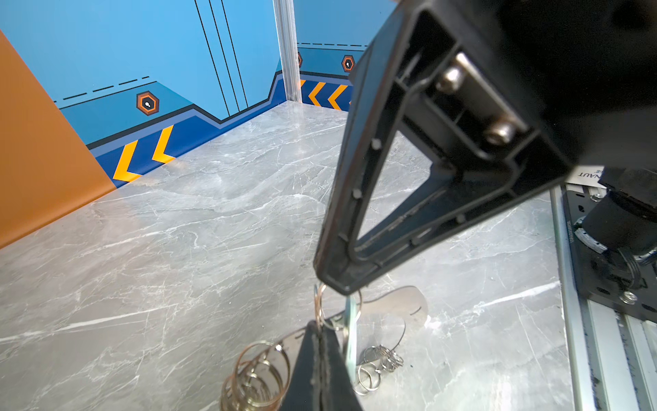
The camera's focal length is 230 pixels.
(1) Next: the spot at pixel [452, 163] or the spot at pixel [472, 268], which is closer to the camera? Tell me briefly.
Solution: I'd say the spot at pixel [452, 163].
(2) Check whether the distance from the camera to the spot at pixel [270, 140] is below 40 centimeters.
Solution: no
(3) Please estimate how far the spot at pixel [312, 132] lies from the spot at pixel [472, 268]. Tell me briefly.
Solution: They're about 45.2 centimeters apart.
(4) Compare the depth of the spot at pixel [518, 137] and the spot at pixel [312, 132]; which is closer to the camera? Tell me briefly.
Solution: The spot at pixel [518, 137] is nearer the lens.
